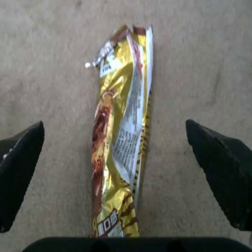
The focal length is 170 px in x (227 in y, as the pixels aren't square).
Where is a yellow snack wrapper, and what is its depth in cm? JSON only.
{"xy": [117, 140], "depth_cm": 13.8}
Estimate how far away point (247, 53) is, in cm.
18.8
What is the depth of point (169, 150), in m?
0.160
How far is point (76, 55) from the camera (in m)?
0.203
